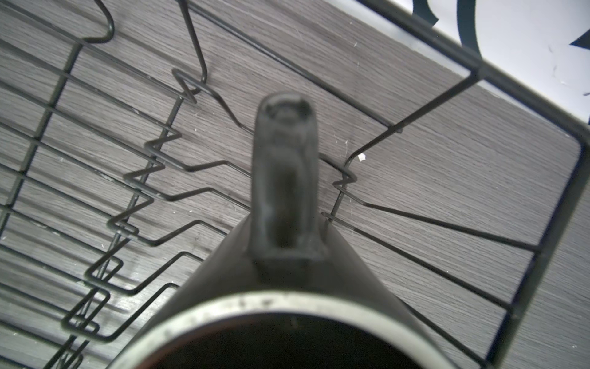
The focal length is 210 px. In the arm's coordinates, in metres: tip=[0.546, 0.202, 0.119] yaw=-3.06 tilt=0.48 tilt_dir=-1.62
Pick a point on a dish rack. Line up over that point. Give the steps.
Dish rack: at (72, 351)
Going straight down, the gripper lands at: (278, 246)
Error right in the image ≈ -0.175 m
Error up in the image ≈ -0.081 m
Image right, in the arm's axes = (cos(yaw), sin(yaw)) = (cos(-3.06), sin(-3.06)) = (-0.997, -0.082)
Image up, in the arm's axes = (-sin(yaw), cos(yaw)) = (0.082, -0.997)
Move = error right × image right + error up × image up = -0.175 × (-0.997, -0.082) + (-0.081) × (0.082, -0.997) = (0.168, 0.095) m
Target = tip + move = (0.546, 0.202) + (0.168, 0.095) = (0.714, 0.297) m
Distance to move = √(0.168² + 0.095²) = 0.193 m
Lined up to begin with (within 0.02 m)? 0.193 ≥ 0.02, so no
